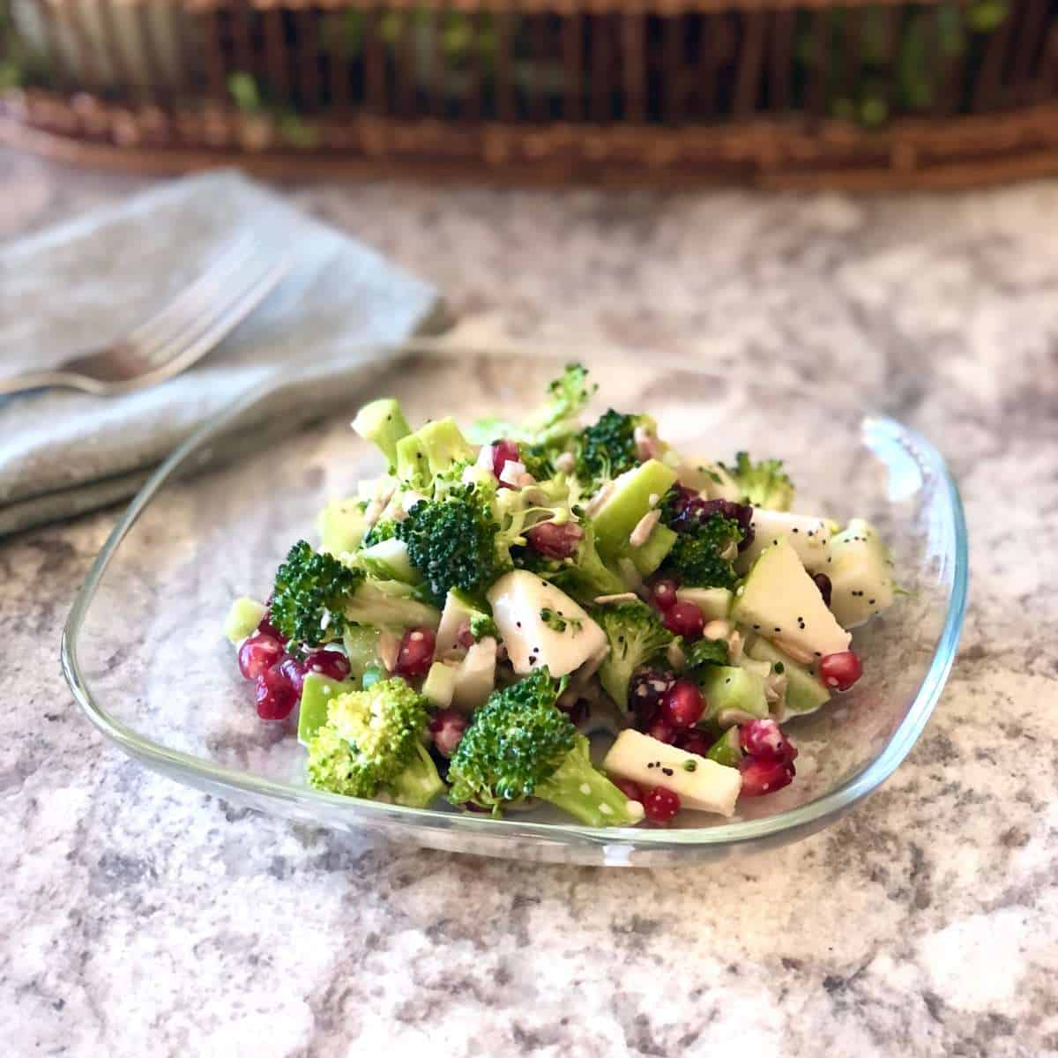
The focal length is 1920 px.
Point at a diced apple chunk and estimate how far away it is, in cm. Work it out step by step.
Pixel: (674, 772)
Endpoints: (610, 748), (737, 797)
Span in pixels = sqrt((737 - 610)^2 + (797 - 748)^2) = 136 px
True span: about 2.8 cm
Distance = focal length * true span / span in pixels = 1920 * 2.8 / 136 = 39.5 cm
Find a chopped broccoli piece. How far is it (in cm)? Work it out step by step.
Pixel: (533, 757)
Endpoints: (470, 726), (641, 816)
Span in pixels = sqrt((641 - 470)^2 + (816 - 726)^2) = 193 px
True span: about 4.0 cm
Distance = focal length * true span / span in pixels = 1920 * 4.0 / 193 = 39.8 cm
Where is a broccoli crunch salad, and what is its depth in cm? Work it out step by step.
Pixel: (557, 618)
Endpoints: (224, 629), (890, 602)
Span in pixels = sqrt((890 - 224)^2 + (629 - 602)^2) = 667 px
True span: about 14.7 cm
Distance = focal length * true span / span in pixels = 1920 * 14.7 / 667 = 42.3 cm
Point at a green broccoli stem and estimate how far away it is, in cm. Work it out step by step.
Pixel: (587, 792)
Endpoints: (555, 771), (635, 823)
Span in pixels = sqrt((635 - 555)^2 + (823 - 771)^2) = 95 px
True span: about 2.0 cm
Distance = focal length * true span / span in pixels = 1920 * 2.0 / 95 = 40.4 cm
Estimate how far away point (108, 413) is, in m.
0.522
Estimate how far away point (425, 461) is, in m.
0.451
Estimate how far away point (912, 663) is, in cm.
43.1
